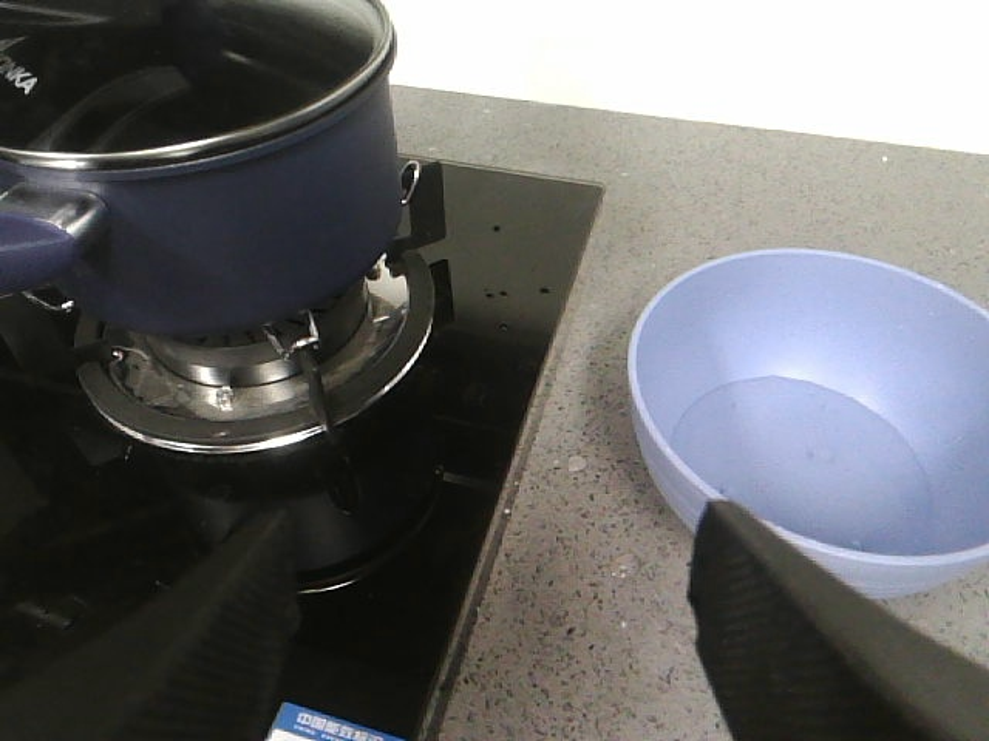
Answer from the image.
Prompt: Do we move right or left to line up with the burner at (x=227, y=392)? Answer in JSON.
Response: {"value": "left"}

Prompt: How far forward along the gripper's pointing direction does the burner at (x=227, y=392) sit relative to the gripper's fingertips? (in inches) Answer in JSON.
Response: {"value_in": 9.0}

